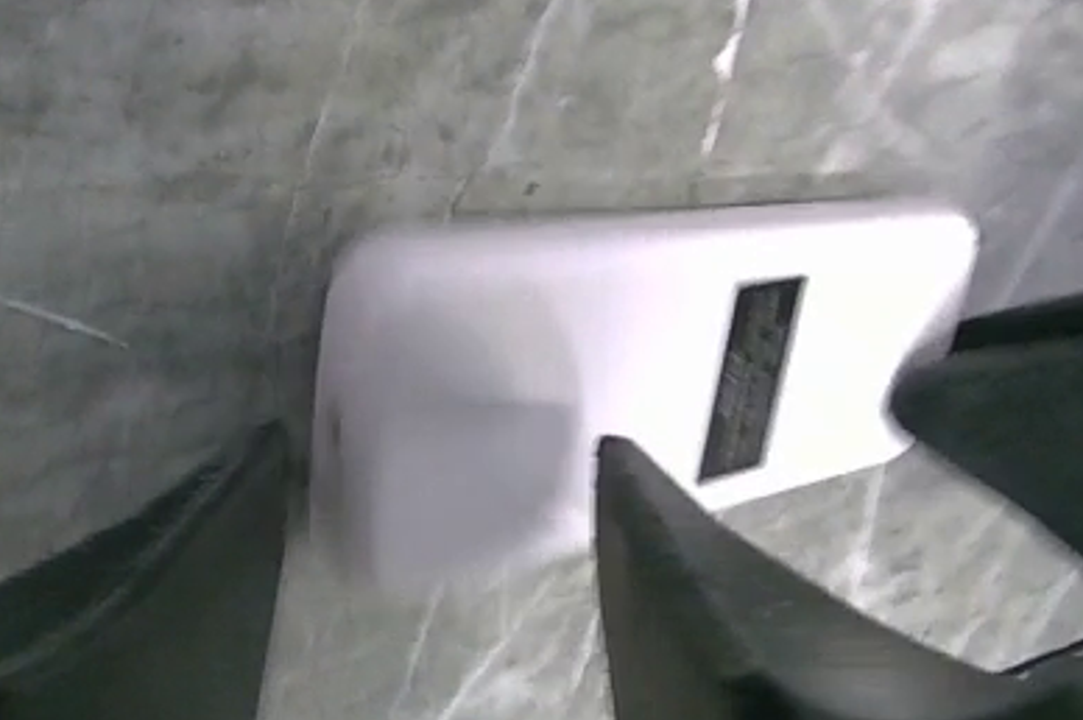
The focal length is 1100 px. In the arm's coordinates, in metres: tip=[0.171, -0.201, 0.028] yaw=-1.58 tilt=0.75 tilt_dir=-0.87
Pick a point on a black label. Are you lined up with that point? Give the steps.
Black label: at (763, 316)
Spot straight below the gripper: (433, 448)
Error right in the image ≈ 0.063 m
Error up in the image ≈ 0.006 m
Image right, in the arm's axes = (cos(yaw), sin(yaw)) = (cos(-1.58), sin(-1.58)) = (-0.009, -1.000)
Image up, in the arm's axes = (-sin(yaw), cos(yaw)) = (1.000, -0.009)
Move = error right × image right + error up × image up = 0.063 × (-0.009, -1.000) + 0.006 × (1.000, -0.009) = (0.005, -0.063) m
Target = tip + move = (0.171, -0.201) + (0.005, -0.063) = (0.176, -0.264) m
Distance to move = √(0.005² + (-0.063)²) = 0.063 m
Lined up (within 0.02 m)? 0.063 ≥ 0.02, so no
